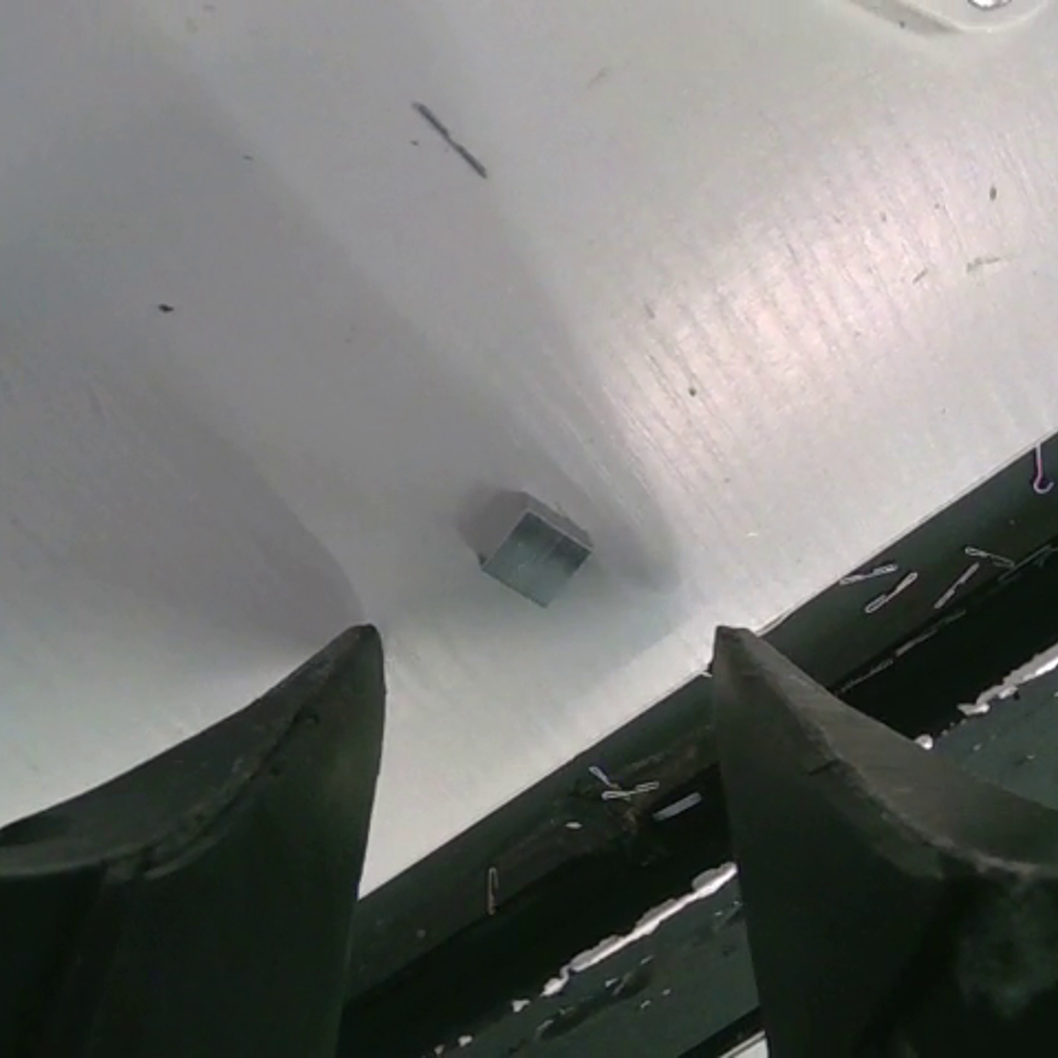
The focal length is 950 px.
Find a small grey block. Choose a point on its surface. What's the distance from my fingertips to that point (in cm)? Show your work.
Where the fingertips would meet: pixel (547, 647), depth ≈ 14.9 cm
Small grey block: pixel (536, 556), depth ≈ 14.9 cm
Forward = object depth − fingertip depth = 14.9 − 14.9 = 0.0 cm
Right of the fingertips ≈ -0.2 cm
Down from the fingertips ≈ -1.4 cm
Straight-line distance = √(forward² + right² + down²) = √(0.0² + (-0.2)² + (-1.4)²) = 1.4 cm
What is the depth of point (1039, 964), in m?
0.053
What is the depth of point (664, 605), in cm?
16.2
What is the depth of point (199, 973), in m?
0.072
